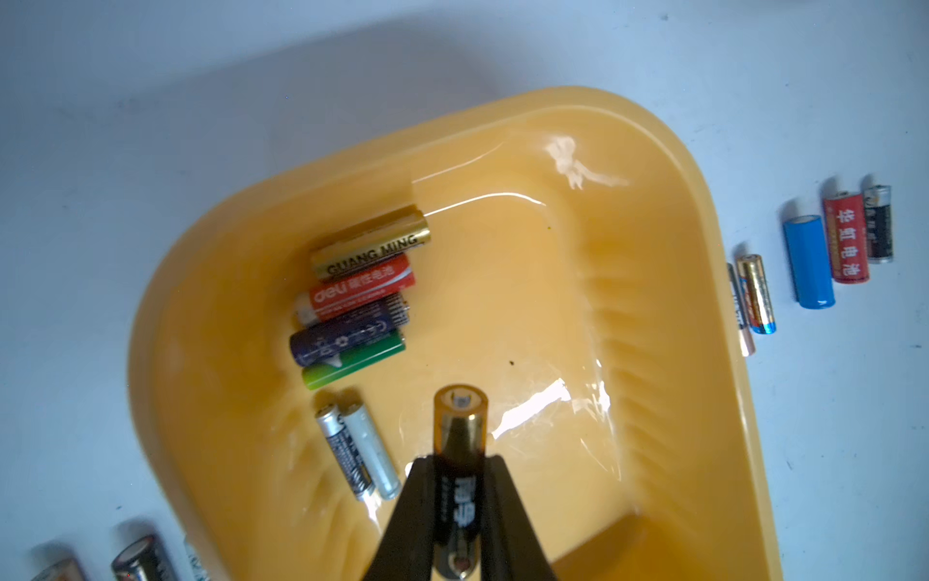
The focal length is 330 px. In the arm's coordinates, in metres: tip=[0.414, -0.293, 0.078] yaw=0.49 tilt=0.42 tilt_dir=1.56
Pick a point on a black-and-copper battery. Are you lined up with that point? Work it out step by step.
Black-and-copper battery: at (460, 421)
Going straight down, the gripper lands at: (460, 469)
Gap right in the picture ≈ -0.003 m
Gap up in the picture ≈ 0.022 m
Picture right, in the arm's axes = (cos(yaw), sin(yaw)) = (cos(0.49), sin(0.49)) = (0.882, 0.471)
Picture up, in the arm's axes = (-sin(yaw), cos(yaw)) = (-0.471, 0.882)
Move = gap right · picture right + gap up · picture up = -0.003 · (0.882, 0.471) + 0.022 · (-0.471, 0.882) = (-0.013, 0.018) m
Goal = tip + move = (0.414, -0.293) + (-0.013, 0.018) = (0.401, -0.275) m
Distance to move = √((-0.013)² + 0.018²) = 0.022 m
Lined up (within 0.02 m)? 0.022 ≥ 0.02, so no
